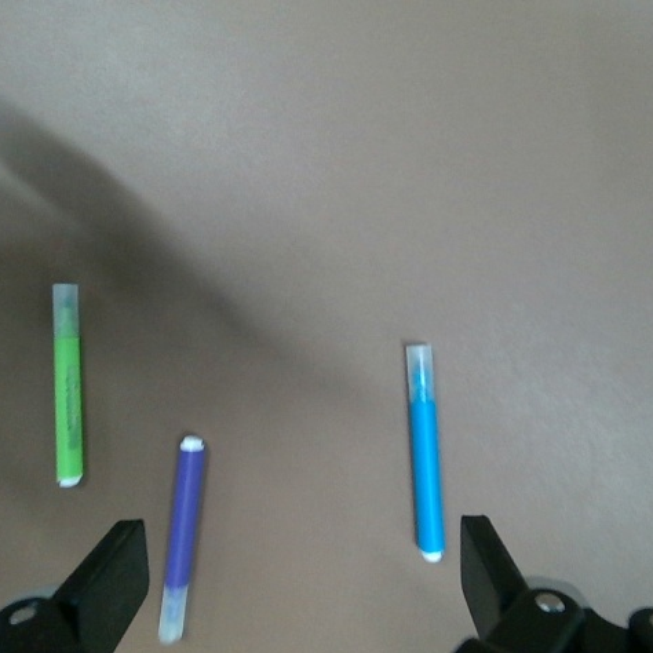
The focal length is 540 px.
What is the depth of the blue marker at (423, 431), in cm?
33.3
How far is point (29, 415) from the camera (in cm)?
35.7
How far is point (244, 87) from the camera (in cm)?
34.1
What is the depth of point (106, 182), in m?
0.350
